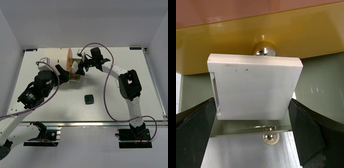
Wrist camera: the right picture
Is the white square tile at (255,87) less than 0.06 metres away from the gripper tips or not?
Yes.
